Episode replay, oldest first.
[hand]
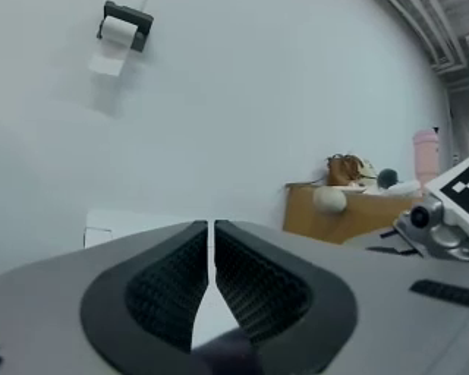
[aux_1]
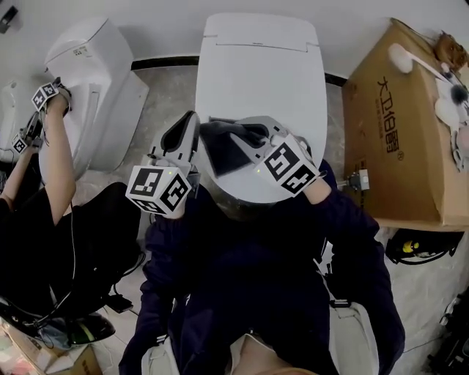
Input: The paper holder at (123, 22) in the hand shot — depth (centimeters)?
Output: 48.8 cm.
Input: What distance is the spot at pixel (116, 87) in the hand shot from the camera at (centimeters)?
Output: 60.7 cm.
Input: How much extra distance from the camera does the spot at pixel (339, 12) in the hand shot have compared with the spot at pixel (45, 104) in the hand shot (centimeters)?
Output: 65.0 cm.
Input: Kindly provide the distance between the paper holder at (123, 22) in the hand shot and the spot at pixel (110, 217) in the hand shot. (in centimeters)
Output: 56.4 cm.
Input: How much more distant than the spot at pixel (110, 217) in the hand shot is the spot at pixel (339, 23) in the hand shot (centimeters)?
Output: 67.0 cm.
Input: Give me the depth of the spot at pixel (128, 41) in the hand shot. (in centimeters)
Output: 52.9 cm.
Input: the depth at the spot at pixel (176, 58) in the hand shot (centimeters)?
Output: 68.6 cm.
